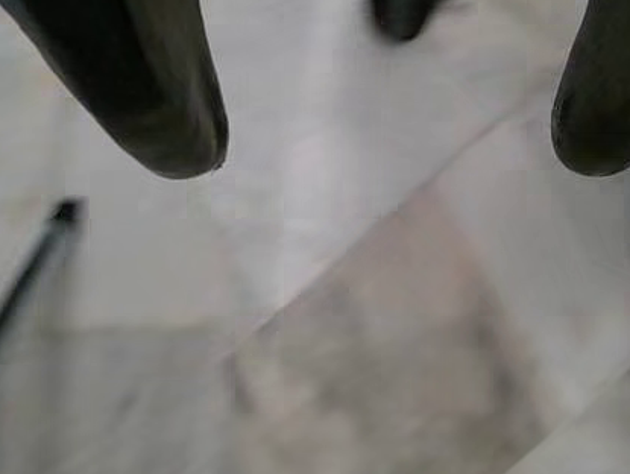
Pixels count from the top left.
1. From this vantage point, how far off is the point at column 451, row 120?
approximately 59.9 cm
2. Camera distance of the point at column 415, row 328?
approximately 62.8 cm
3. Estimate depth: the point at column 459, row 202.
approximately 60.9 cm
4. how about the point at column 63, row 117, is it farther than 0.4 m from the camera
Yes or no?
yes
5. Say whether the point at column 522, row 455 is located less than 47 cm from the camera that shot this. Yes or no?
no
